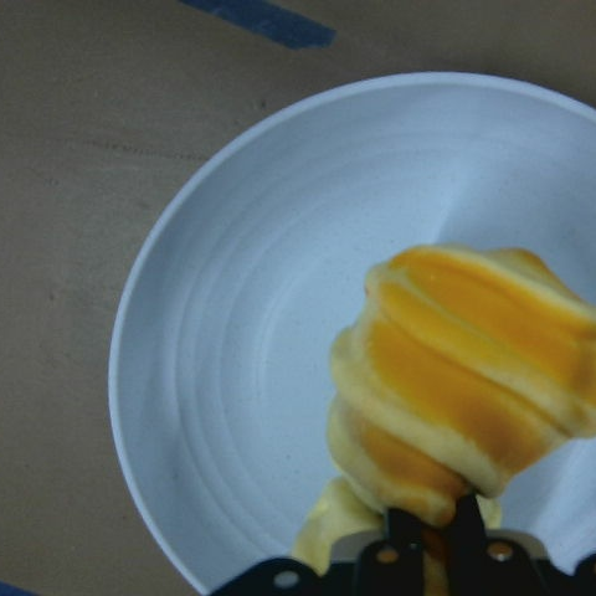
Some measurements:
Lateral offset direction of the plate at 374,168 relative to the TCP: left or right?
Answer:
left
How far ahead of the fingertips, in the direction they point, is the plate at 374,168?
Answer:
30 mm
